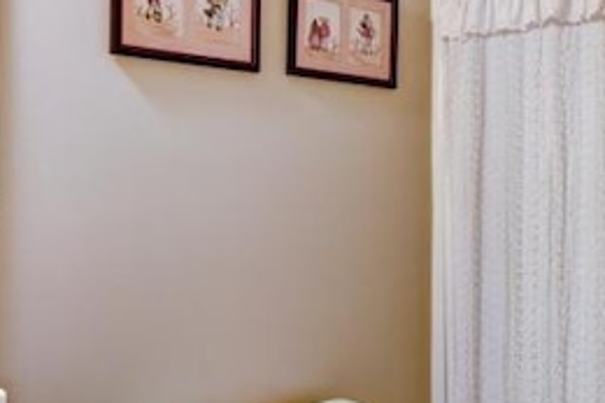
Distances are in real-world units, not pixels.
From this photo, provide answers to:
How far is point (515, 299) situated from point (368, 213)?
0.38 m

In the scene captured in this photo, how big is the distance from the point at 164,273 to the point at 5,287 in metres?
0.27

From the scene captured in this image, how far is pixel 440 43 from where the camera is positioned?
1972 millimetres

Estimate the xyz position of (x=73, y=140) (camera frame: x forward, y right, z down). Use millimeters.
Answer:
(1473, -360, -99)

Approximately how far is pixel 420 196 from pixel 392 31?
0.39 metres

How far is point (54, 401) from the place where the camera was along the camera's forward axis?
147 centimetres

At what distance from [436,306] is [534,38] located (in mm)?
669

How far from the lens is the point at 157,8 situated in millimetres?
1546

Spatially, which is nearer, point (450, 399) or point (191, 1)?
point (191, 1)

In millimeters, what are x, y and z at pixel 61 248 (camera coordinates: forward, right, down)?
(1461, -374, 74)

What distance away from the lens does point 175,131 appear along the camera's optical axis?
1.59 m

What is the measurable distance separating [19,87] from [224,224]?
44cm

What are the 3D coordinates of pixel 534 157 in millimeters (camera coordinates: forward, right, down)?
(1777, 498, -95)

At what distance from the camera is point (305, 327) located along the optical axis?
5.89 feet

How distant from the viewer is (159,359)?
1.58 m

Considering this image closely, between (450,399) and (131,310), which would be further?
(450,399)

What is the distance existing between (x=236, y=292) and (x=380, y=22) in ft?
2.25

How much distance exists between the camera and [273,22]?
1727 millimetres

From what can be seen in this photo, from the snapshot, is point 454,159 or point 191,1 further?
point 454,159

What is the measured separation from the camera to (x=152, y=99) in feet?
5.12

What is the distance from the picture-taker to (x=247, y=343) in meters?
1.70
